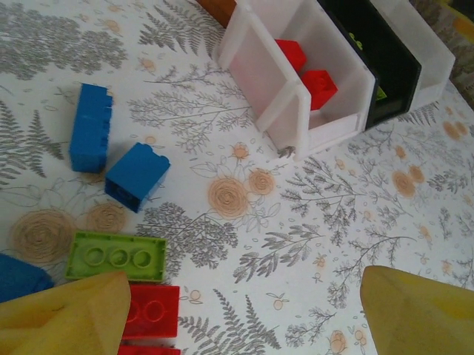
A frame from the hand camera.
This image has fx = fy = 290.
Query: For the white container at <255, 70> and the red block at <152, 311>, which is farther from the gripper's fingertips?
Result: white container
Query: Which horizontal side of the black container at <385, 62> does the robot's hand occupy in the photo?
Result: left
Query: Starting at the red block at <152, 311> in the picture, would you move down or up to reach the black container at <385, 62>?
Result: up
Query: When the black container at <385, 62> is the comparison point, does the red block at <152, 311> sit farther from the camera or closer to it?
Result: closer
